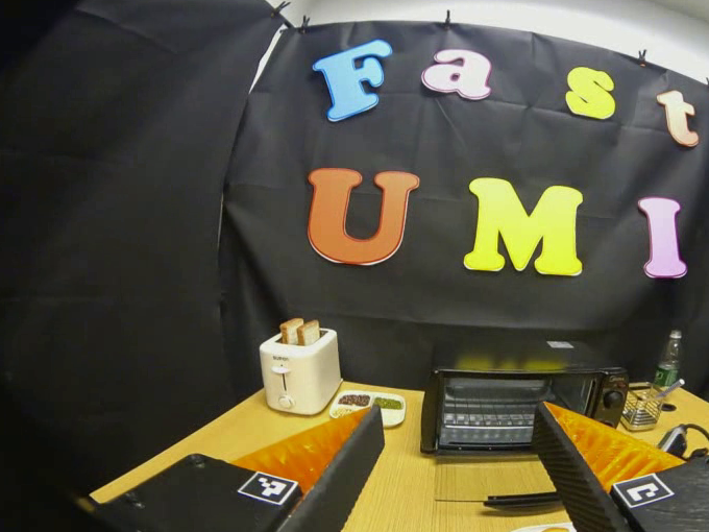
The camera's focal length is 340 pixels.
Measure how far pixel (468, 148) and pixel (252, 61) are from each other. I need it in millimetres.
approx. 736 mm
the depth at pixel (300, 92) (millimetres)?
approx. 886 mm
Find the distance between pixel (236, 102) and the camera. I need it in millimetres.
approx. 803 mm
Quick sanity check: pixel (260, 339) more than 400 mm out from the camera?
yes
